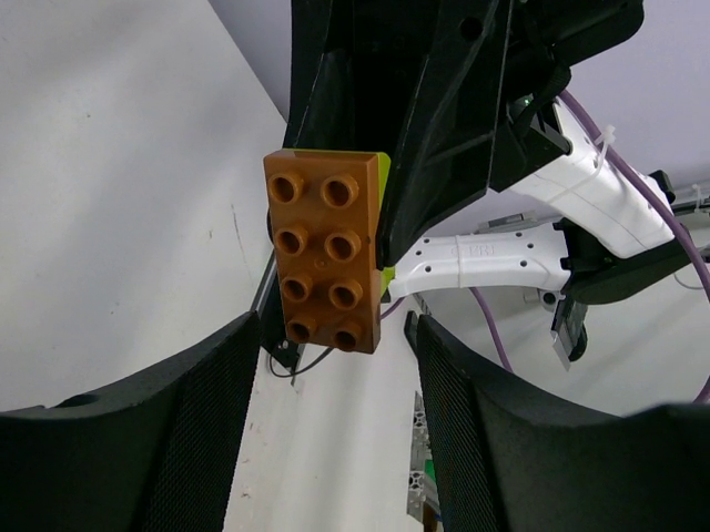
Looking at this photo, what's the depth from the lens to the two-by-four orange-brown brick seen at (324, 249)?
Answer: ~12.7 cm
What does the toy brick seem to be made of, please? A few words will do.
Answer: Seemingly hard plastic
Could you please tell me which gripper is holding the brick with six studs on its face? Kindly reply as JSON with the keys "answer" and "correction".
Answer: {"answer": "the black gripper at the top", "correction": "the brick has eight studs on its face, not six"}
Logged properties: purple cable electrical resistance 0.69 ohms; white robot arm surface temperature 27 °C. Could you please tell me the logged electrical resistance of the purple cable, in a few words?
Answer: 0.69 ohms
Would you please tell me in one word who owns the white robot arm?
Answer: Unknown
